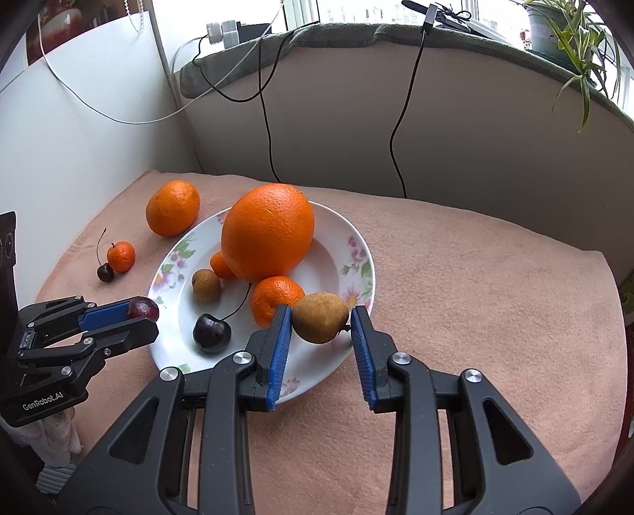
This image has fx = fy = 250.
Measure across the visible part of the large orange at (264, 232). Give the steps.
Actual span ≈ 6.8 cm
Endpoints: (221, 242), (314, 221)
Apparent span = √((314 - 221)² + (242 - 221)²) = 95 px
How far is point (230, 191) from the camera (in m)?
0.299
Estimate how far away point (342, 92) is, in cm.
29.7
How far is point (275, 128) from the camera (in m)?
0.385
